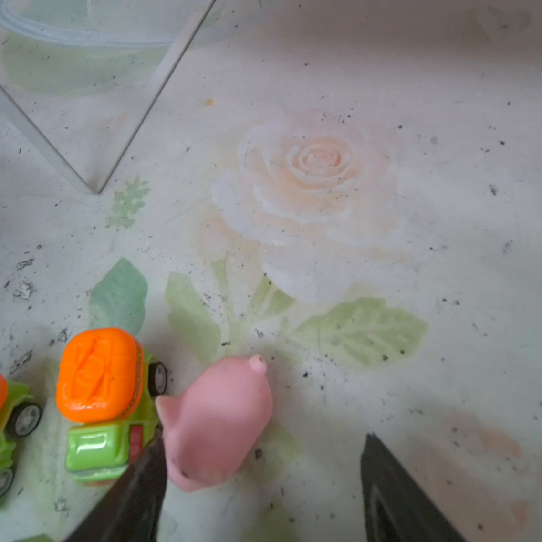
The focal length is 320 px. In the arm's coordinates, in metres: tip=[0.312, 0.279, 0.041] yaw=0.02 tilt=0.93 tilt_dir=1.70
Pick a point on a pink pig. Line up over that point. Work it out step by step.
Pink pig: at (216, 421)
Spot straight below the gripper: (272, 452)
Error right in the picture ≈ -0.016 m
Error up in the picture ≈ 0.010 m
Picture right, in the arm's axes = (cos(yaw), sin(yaw)) = (cos(0.02), sin(0.02)) = (1.000, 0.020)
Picture up, in the arm's axes = (-sin(yaw), cos(yaw)) = (-0.020, 1.000)
Move = error right × picture right + error up × picture up = -0.016 × (1.000, 0.020) + 0.010 × (-0.020, 1.000) = (-0.016, 0.010) m
Goal = tip + move = (0.312, 0.279) + (-0.016, 0.010) = (0.296, 0.289) m
Length of the move = √((-0.016)² + 0.010²) = 0.019 m
Lined up already (within 0.02 m)? 0.019 < 0.02, so yes
